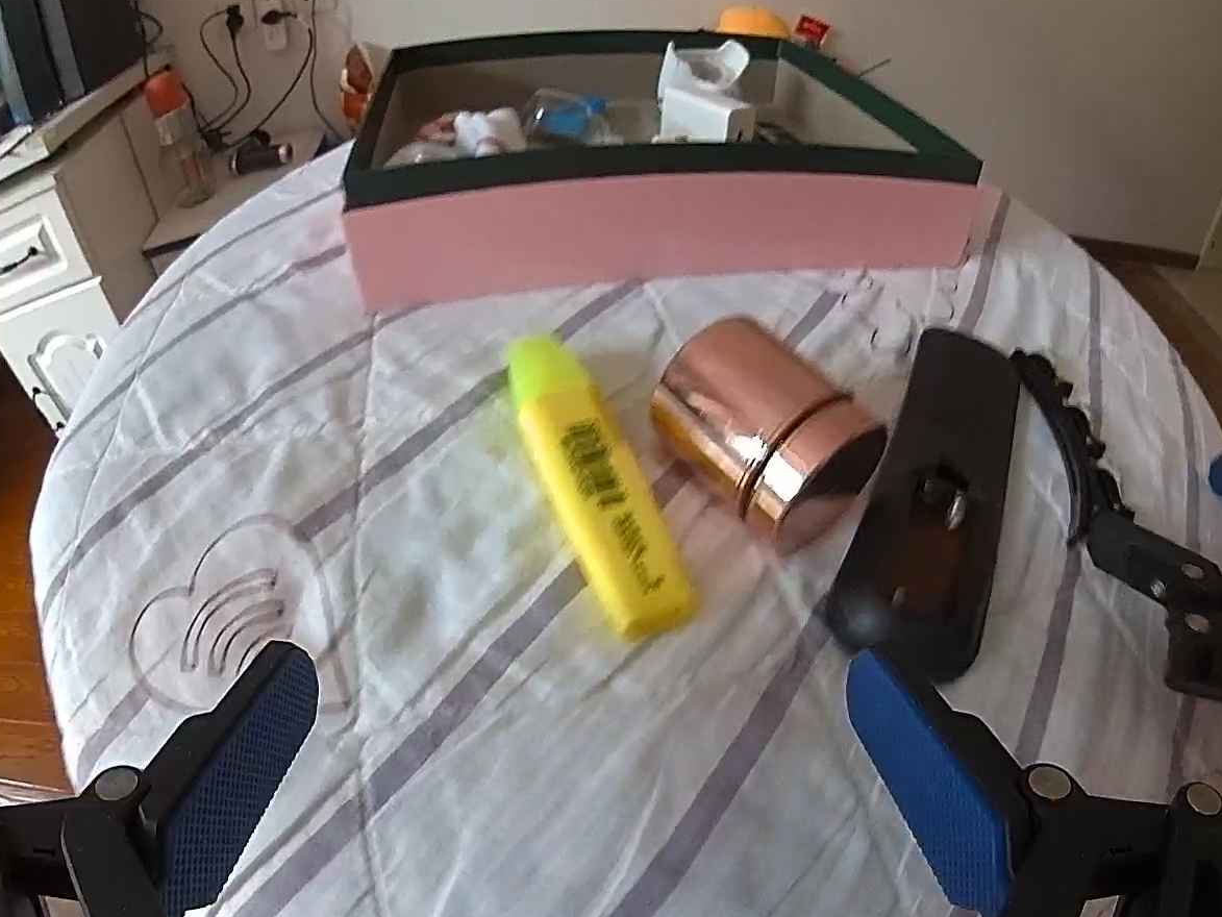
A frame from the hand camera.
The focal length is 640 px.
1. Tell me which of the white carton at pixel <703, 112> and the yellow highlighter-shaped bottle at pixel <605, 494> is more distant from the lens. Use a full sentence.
When the white carton at pixel <703, 112> and the yellow highlighter-shaped bottle at pixel <605, 494> are compared by camera distance, the farther is the white carton.
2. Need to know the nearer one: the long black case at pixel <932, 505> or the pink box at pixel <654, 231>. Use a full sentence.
Between the long black case at pixel <932, 505> and the pink box at pixel <654, 231>, the one that comes first in depth is the long black case.
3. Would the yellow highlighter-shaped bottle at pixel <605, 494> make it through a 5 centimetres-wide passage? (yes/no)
yes
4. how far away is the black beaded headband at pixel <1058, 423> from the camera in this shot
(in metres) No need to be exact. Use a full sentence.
The distance between the lens and the black beaded headband at pixel <1058, 423> is 0.19 metres.
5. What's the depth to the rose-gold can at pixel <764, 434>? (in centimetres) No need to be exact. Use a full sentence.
The rose-gold can at pixel <764, 434> is at a depth of 15 centimetres.
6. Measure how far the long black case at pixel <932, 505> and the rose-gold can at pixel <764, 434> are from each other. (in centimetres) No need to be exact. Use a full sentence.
Going straight from the long black case at pixel <932, 505> to the rose-gold can at pixel <764, 434> covers 6 centimetres.
